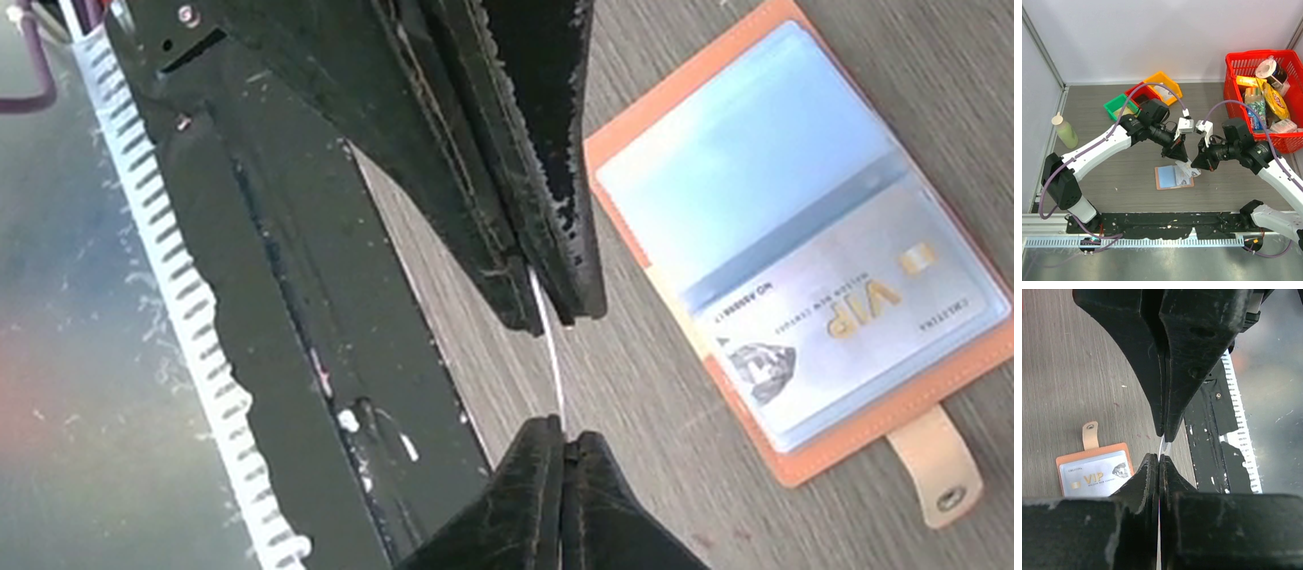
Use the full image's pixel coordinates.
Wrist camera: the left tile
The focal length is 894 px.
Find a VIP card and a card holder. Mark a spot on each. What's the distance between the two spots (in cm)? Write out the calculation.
VIP card: pixel (860, 316), depth: about 31.8 cm
Card holder: pixel (739, 187), depth: about 33.6 cm
Gap across the image: about 6.3 cm
Depth gap = 33.6 - 31.8 = 1.8 cm
Distance = sqrt(gap across the image^2 + depth gap^2) = sqrt(6.3^2 + 1.8^2) = 6.6 cm
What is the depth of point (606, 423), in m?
0.359
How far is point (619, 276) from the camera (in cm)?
36.0
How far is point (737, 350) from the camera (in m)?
0.333
